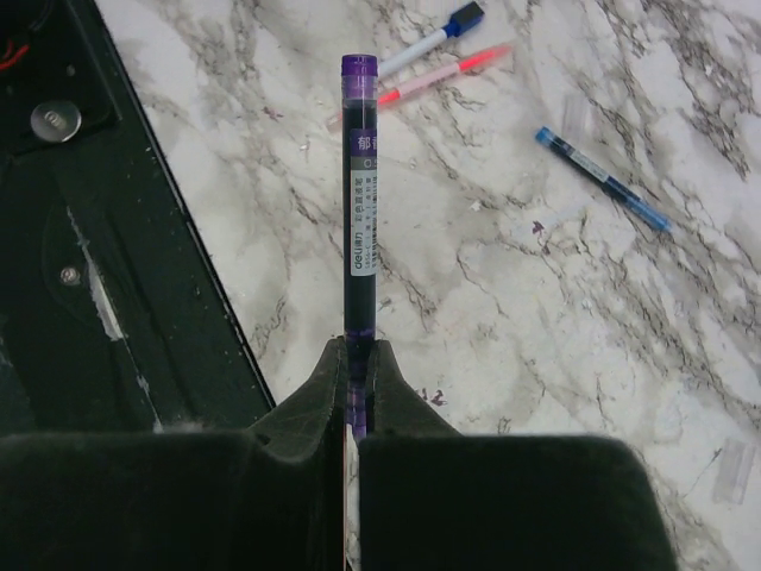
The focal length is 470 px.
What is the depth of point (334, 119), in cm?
32.2
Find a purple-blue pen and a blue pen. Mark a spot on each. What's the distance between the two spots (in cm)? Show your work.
Purple-blue pen: pixel (358, 68), depth: about 11.7 cm
Blue pen: pixel (611, 187), depth: about 32.7 cm
Gap in the image plane: about 16.8 cm
Depth gap = 32.7 - 11.7 = 21.0 cm
Straight-line distance = sqrt(gap in the image plane^2 + depth gap^2) = sqrt(16.8^2 + 21.0^2) = 26.9 cm
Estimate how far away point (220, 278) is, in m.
0.297
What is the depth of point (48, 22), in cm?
30.4
